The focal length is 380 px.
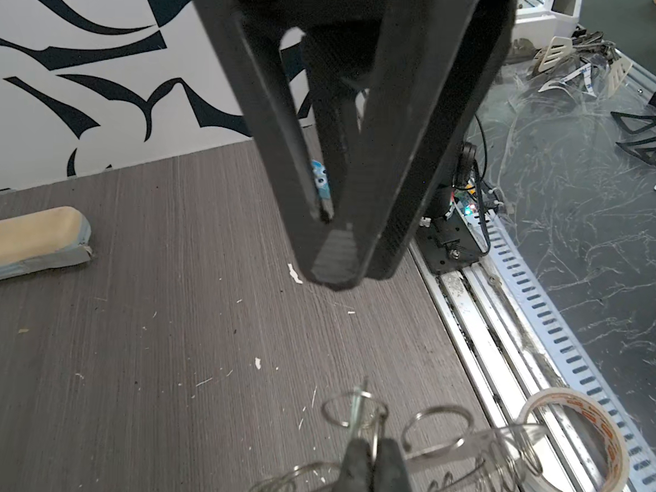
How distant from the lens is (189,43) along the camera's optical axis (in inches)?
23.51

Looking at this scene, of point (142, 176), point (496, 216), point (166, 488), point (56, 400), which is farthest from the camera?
point (142, 176)

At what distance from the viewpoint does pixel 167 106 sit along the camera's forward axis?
656 millimetres

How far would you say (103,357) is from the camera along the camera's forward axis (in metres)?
0.45

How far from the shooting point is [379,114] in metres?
0.07

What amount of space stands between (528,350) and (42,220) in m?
0.61

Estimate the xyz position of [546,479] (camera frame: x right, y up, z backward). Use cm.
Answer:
(18.6, -18.5, -29.5)

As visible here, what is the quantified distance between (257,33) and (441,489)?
353 millimetres

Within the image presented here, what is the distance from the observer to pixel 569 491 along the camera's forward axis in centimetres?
30.5

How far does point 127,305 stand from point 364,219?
478 mm

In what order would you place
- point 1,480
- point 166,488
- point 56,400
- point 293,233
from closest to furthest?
1. point 293,233
2. point 166,488
3. point 1,480
4. point 56,400

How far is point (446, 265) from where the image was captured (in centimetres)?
45.4

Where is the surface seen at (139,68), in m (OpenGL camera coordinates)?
(-0.282, 0.253, -0.609)

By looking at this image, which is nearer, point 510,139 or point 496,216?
point 496,216

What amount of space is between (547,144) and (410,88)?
618mm

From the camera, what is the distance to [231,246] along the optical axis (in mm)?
519

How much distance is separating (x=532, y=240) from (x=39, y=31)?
27.96 inches

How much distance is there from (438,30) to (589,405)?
0.38 m

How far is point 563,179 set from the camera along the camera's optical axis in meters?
0.52

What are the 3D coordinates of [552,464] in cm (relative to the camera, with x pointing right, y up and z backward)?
(20.7, -18.8, -31.9)

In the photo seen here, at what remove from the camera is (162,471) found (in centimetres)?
36.6

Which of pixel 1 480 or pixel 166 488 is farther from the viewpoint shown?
pixel 1 480

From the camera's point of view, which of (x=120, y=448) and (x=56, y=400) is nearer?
(x=120, y=448)
